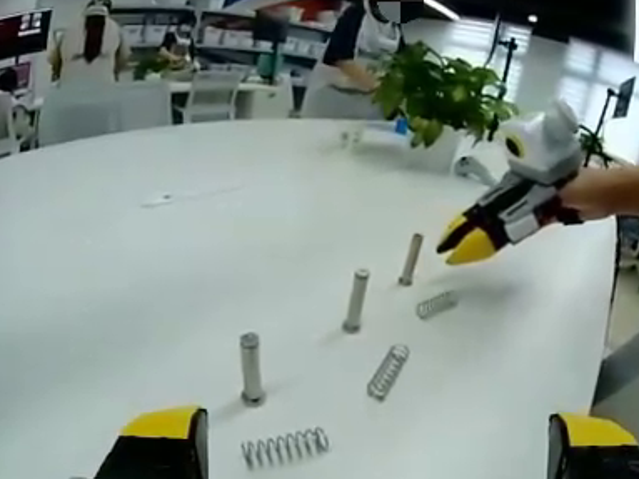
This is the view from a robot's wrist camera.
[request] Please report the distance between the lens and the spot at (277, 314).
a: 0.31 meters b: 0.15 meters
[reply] a
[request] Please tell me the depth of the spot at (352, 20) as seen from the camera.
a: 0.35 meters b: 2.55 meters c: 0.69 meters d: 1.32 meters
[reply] d
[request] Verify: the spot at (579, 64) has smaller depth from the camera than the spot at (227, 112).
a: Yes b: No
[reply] b
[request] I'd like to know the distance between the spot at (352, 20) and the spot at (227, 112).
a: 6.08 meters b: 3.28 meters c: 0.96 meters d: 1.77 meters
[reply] d
